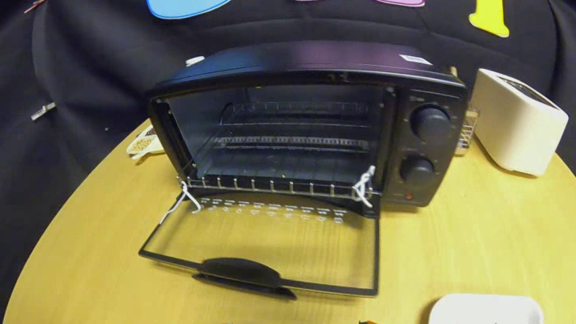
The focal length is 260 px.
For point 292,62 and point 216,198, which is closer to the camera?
point 292,62

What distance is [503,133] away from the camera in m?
0.336

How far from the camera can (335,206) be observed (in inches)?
12.81

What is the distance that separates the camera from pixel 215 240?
0.307 m

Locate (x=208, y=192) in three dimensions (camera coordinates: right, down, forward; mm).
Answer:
(-109, 45, 347)

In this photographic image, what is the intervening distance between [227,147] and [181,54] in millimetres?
453

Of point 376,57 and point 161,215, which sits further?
point 161,215

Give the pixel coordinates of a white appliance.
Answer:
(516,123)

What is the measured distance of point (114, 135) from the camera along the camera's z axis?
754 millimetres

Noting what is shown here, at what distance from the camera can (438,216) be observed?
299 mm

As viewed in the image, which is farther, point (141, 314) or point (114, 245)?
point (114, 245)

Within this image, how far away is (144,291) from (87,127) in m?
0.706

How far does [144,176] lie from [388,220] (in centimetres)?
43.6

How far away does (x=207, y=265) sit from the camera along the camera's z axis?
0.808ft

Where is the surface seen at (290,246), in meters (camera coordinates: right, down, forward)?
(0.002, 0.110, 0.286)

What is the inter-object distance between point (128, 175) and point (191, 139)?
9.76 inches

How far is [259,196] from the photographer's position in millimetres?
359

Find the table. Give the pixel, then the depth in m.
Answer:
(101, 300), 0.243 m

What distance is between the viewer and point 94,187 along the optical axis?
46.9 centimetres
